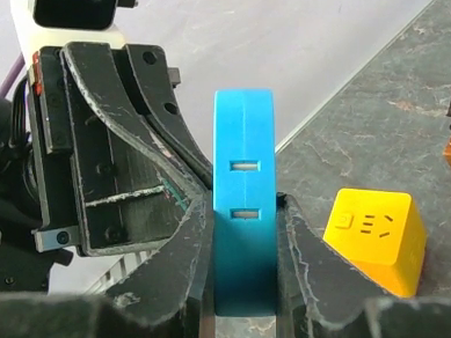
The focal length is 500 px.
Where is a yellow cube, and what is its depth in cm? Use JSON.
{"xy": [375, 228], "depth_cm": 36.5}
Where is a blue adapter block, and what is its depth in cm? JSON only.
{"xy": [245, 190], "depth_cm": 13.0}
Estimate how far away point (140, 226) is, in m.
0.218
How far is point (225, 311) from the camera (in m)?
0.126
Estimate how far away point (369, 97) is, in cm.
60.8
